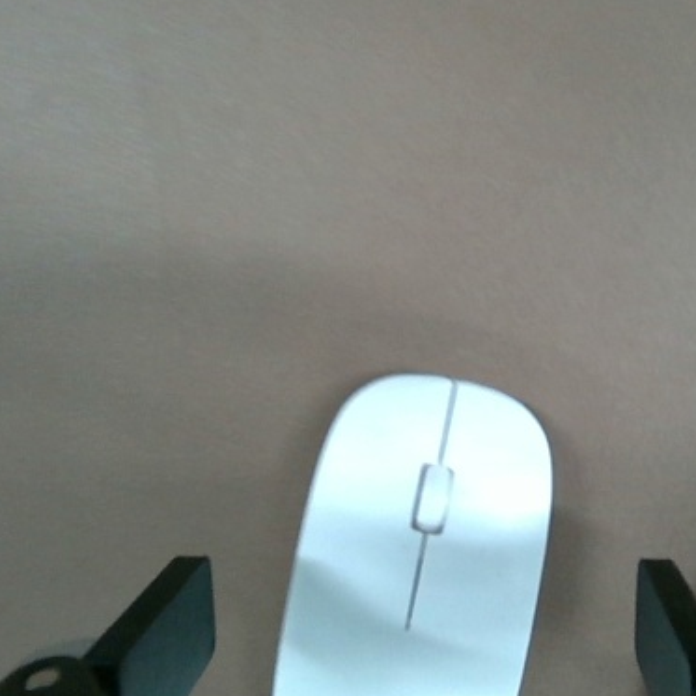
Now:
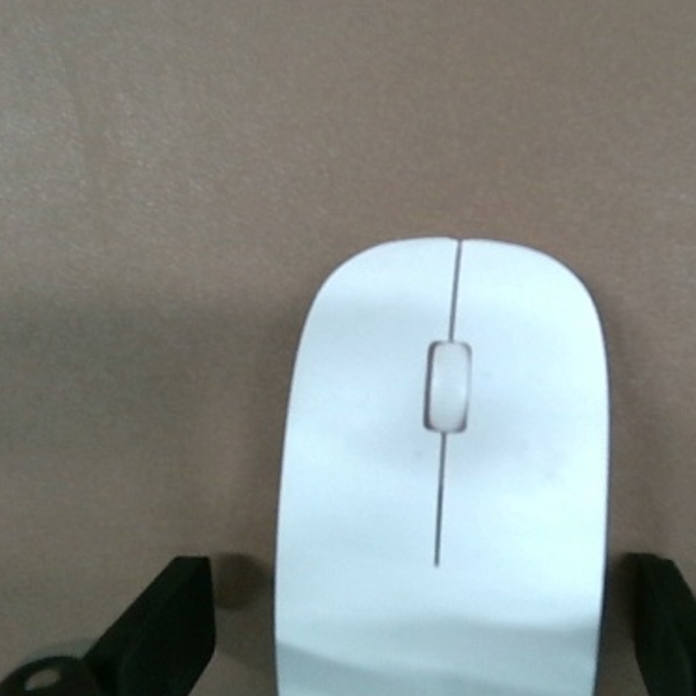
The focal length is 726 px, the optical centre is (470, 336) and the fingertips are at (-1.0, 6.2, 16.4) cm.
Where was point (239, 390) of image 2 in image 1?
[269, 465]
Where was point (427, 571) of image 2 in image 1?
[399, 633]
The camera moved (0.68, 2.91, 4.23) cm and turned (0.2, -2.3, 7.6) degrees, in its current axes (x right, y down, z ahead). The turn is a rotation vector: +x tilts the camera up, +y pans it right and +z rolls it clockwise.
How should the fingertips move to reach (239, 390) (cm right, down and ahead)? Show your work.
Same point in image 1: (269, 465)
Lens distortion: small
Corrected for the turn = (269, 465) rotated by (-0.2, 2.3, -7.6) degrees = (319, 490)
Disparity in y = 490 − 390 = 100 px
Pixels from centre = 490 − 336 = 154 px
Depth = (focal length × move down − pixels from centre × move ahead) ÷ disparity = (726 × 2.91 − 154 × 4.23) ÷ 100 = (2112.66 − 651.42) ÷ 100 = 1461.24 ÷ 100 = 14.6 cm
Right of the camera = (x − centre x) × depth ÷ focal length = (239 − 470) × 14.6 ÷ 726 = -4.6 cm
Down from the camera = (y − centre y) × depth ÷ focal length = (390 − 336) × 14.6 ÷ 726 = 1.1 cm
Offset = (right, down, depth) − fingertips = (-4.6, 1.1, 14.6) − (-1.0, 6.2, 16.4) = (-3.6, -5.1, -1.8) cm
If I closed now, would that point be between the fingertips? no
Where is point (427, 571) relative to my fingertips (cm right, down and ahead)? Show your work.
Same point in image 1: (399, 633)
Lens distortion: small
Corrected for the turn = (399, 633) rotated by (-0.2, 2.3, -7.6) degrees = (468, 640)
Disparity in y = 640 − 571 = 69 px
Pixels from centre = 640 − 336 = 304 px
Depth = (focal length × move down − pixels from centre × move ahead) ÷ disparity = (726 × 2.91 − 304 × 4.23) ÷ 69 = (2112.66 − 1285.92) ÷ 69 = 826.74 ÷ 69 = 12.0 cm
Right of the camera = (x − centre x) × depth ÷ focal length = (427 − 470) × 12.0 ÷ 726 = -0.7 cm
Down from the camera = (y − centre y) × depth ÷ focal length = (571 − 336) × 12.0 ÷ 726 = 3.9 cm
Offset = (right, down, depth) − fingertips = (-0.7, 3.9, 12.0) − (-1.0, 6.2, 16.4) = (0.3, -2.3, -4.4) cm
If I closed now, would that point be between the fingertips? no
